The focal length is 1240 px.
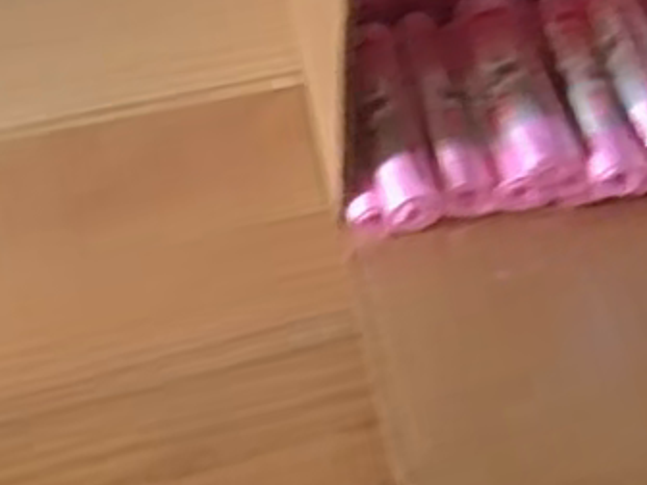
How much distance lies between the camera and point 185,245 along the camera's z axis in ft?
2.181

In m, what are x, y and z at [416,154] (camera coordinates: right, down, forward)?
(0.047, -0.044, 0.620)

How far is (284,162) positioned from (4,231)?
0.150 m

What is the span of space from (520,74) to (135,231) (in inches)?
8.60

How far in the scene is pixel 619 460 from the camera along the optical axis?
0.594 m

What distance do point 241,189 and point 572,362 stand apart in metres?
0.199

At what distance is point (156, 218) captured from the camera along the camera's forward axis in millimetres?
669

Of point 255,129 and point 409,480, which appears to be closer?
point 409,480

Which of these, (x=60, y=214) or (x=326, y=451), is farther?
(x=60, y=214)

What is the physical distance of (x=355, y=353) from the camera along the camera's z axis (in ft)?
2.061

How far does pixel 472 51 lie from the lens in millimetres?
655

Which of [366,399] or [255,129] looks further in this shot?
[255,129]

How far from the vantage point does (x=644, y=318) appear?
63.5 centimetres

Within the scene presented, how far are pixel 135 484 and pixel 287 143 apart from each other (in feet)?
0.661

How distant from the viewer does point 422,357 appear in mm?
624

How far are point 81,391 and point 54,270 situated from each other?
0.068m

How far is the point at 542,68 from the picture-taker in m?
0.636

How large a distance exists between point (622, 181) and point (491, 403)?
127 mm

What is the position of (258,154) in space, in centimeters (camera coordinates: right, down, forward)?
(-3.5, -4.8, 67.9)

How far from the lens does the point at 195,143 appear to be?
68.3 centimetres

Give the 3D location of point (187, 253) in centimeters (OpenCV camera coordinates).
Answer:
(-7.2, 0.6, 66.4)
